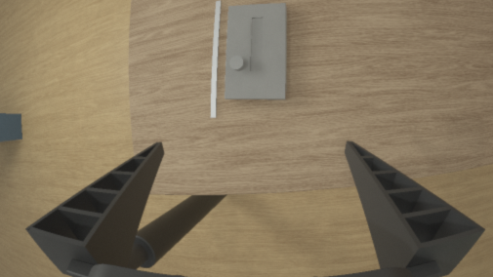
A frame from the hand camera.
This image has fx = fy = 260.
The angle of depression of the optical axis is 77°.
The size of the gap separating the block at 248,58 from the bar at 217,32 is 22 millimetres.
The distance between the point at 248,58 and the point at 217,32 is 92 millimetres.
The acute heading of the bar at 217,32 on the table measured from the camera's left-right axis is 89°.
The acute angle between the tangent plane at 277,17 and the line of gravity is 90°.
